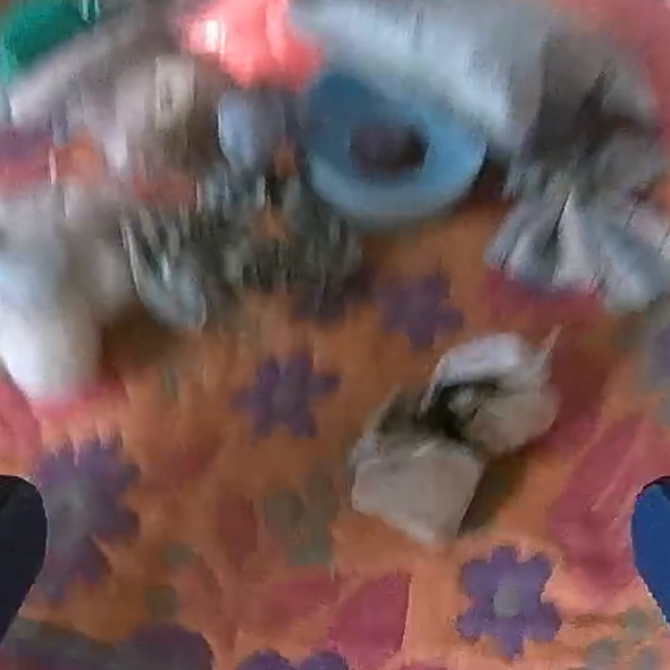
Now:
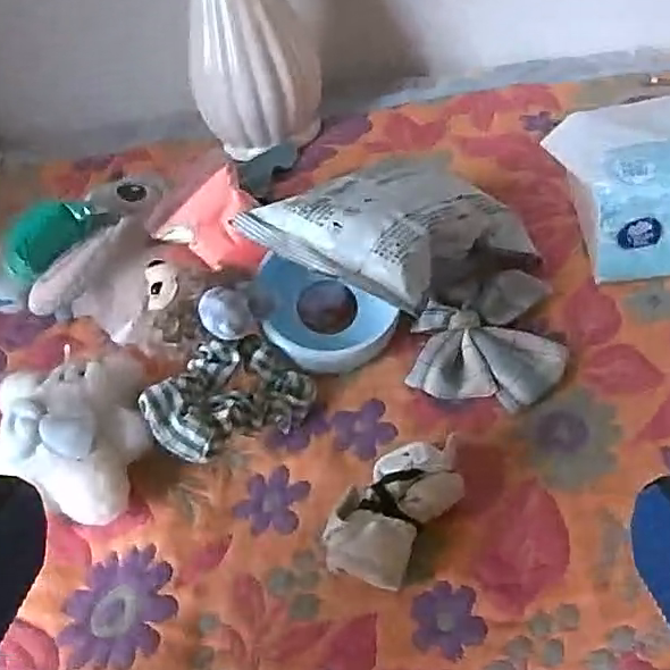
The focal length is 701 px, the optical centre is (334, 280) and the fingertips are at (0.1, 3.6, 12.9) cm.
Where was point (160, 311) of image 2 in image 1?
[169, 128]
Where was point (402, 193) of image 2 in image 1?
[500, 16]
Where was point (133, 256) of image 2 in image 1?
[146, 59]
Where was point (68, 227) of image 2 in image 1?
[70, 21]
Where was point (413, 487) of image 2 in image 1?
[486, 404]
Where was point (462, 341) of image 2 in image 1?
[563, 210]
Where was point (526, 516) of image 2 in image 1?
[630, 462]
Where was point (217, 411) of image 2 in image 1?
[228, 266]
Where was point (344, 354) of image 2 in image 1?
[405, 210]
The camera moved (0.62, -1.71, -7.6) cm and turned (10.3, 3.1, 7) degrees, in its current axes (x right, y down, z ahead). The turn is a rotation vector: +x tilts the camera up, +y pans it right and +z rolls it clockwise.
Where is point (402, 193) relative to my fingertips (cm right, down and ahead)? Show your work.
In image 1: (500, 16)
Lens distortion: too large to triangulate
Estimated depth ≈ 29.9 cm
Right of the camera = (x − centre x) × depth / focal length = (402 − 334) × 29.9 / 701 = 2.9 cm
Down from the camera = (y − centre y) × depth / focal length = (193 − 280) × 29.9 / 701 = -3.7 cm
From the fingertips = (right, down, depth) − fingertips = (2.9, -3.7, 29.9) − (0.1, 3.6, 12.9) = (2.8, -7.3, 17.0) cm
Would closing now pinch that exact spot? no
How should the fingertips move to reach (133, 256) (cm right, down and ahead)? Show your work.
In image 1: (146, 59)
Lens distortion: too large to triangulate
Estimated depth ≈ 33.9 cm
Right of the camera ≈ -10.0 cm
Down from the camera ≈ -1.2 cm
From the fingertips = (right, down, depth) − fingertips = (-10.0, -1.2, 33.9) − (0.1, 3.6, 12.9) = (-10.1, -4.8, 21.0) cm
Would closing now pinch that exact spot? no
